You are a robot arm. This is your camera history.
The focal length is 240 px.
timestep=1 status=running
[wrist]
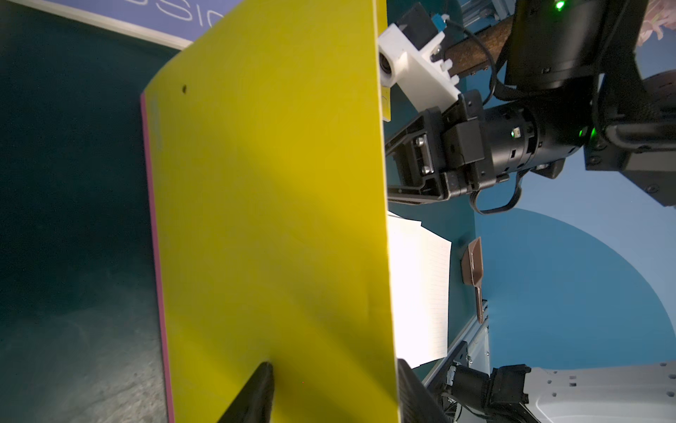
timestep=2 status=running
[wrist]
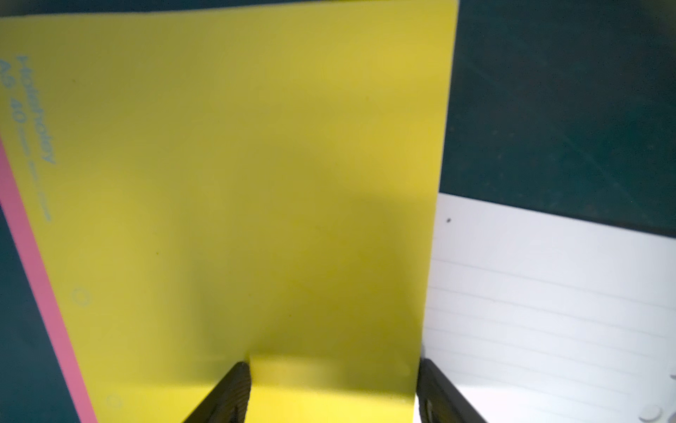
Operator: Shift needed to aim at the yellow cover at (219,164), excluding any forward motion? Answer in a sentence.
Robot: Getting the TCP in line with the yellow cover at (219,164) takes 0.040 m to the left and 0.068 m up.
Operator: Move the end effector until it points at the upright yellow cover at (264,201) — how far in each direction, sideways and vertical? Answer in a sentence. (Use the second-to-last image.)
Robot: The sideways and vertical offset from the gripper's axis to the upright yellow cover at (264,201) is 0.026 m to the left and 0.056 m up.
